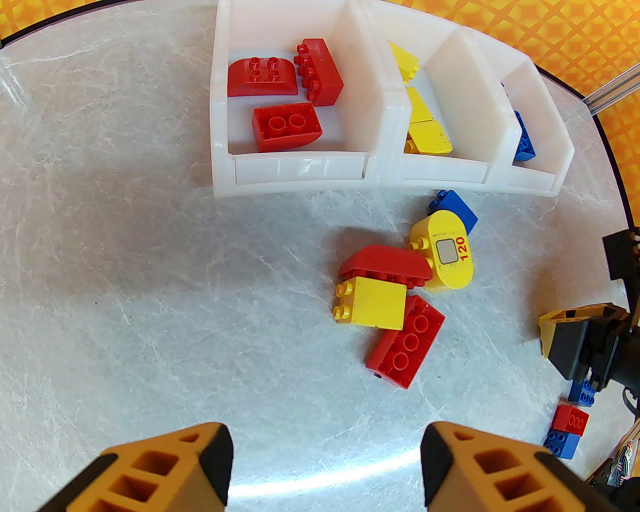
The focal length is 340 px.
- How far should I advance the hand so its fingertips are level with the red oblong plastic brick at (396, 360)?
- 0.115 m
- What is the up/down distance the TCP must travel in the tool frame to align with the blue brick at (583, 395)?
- down 0.186 m
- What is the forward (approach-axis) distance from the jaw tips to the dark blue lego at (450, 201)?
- 0.204 m
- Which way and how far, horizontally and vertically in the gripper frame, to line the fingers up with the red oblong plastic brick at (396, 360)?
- right 0.068 m, down 0.085 m
